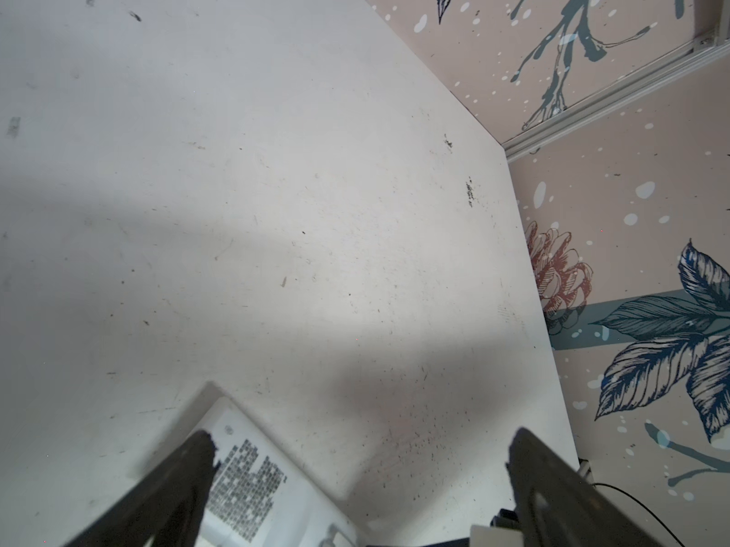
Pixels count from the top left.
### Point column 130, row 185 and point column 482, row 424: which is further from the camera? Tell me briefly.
The more distant is point column 482, row 424.

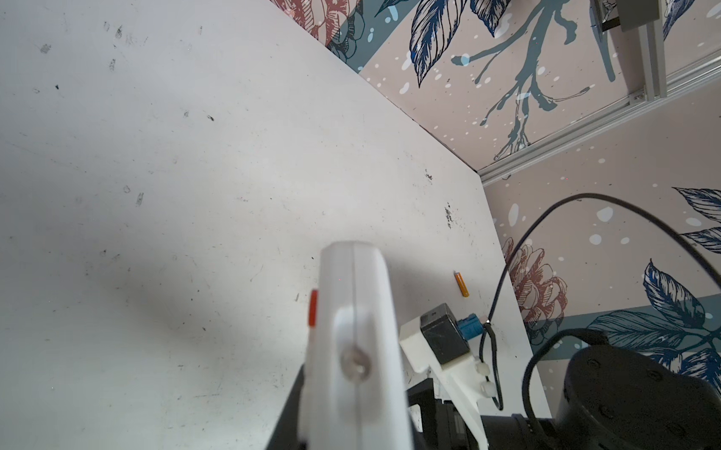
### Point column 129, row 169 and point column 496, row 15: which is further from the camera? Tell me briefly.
The more distant is point column 496, row 15.

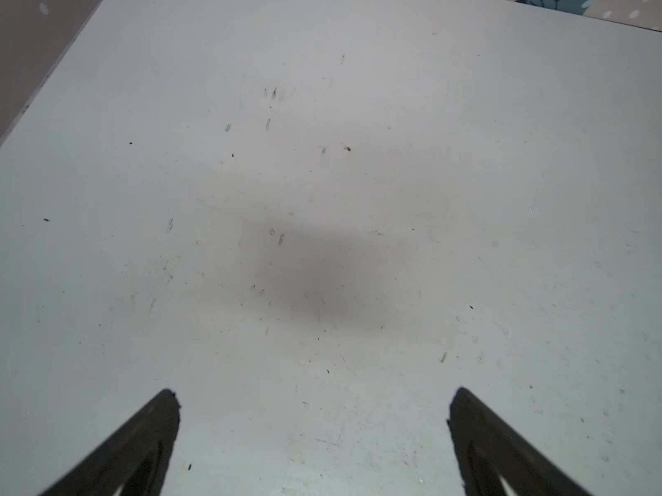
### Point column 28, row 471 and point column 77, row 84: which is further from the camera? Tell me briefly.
The more distant is point column 77, row 84.

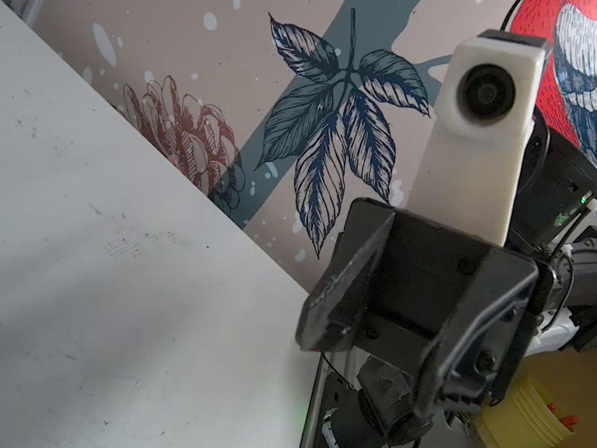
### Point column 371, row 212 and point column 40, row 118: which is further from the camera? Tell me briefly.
The more distant is point column 40, row 118.

